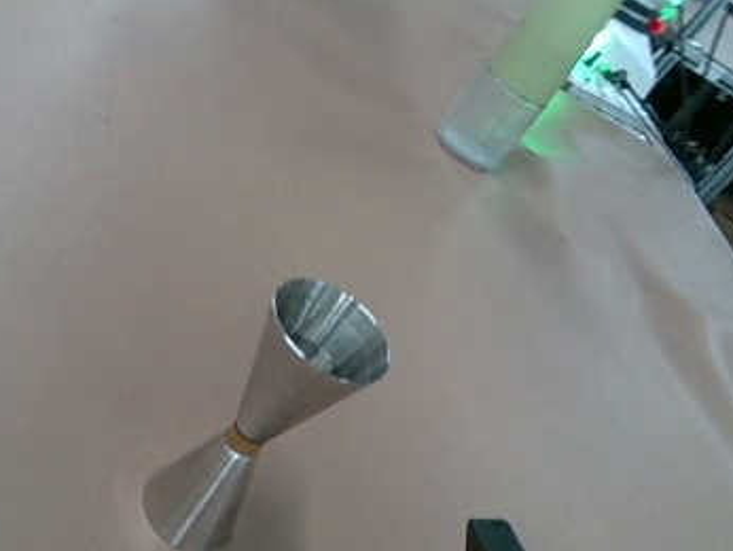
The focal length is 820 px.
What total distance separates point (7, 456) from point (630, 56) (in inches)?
45.10

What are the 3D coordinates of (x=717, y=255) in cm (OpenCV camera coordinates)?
(42.1, -2.6, 104.1)

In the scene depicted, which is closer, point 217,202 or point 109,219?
point 109,219

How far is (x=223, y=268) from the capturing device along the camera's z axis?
0.470m

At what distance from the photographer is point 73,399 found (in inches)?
13.62

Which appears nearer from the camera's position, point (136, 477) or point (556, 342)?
point (136, 477)

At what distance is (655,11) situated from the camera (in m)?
1.218

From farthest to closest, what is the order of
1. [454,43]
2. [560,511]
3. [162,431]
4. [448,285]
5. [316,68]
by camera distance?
[454,43] → [316,68] → [448,285] → [560,511] → [162,431]

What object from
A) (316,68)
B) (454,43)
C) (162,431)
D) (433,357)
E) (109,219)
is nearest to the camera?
(162,431)

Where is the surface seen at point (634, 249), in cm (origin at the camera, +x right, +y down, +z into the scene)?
(27.8, -2.9, 89.3)

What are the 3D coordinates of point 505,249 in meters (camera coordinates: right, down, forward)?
(0.115, -0.023, 0.711)

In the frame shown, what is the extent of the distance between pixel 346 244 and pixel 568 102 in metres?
0.729

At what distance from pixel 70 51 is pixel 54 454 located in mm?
325

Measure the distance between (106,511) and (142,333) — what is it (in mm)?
102

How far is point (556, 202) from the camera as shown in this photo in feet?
2.826

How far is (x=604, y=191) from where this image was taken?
97.6 cm

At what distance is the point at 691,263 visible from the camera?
0.961 meters

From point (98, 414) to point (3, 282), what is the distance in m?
0.079

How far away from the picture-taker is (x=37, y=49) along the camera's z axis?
0.519 m

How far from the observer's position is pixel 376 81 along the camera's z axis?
82.8cm

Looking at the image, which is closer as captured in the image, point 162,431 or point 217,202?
point 162,431

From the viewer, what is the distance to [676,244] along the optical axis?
0.985 meters

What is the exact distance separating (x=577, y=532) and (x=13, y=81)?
427 mm
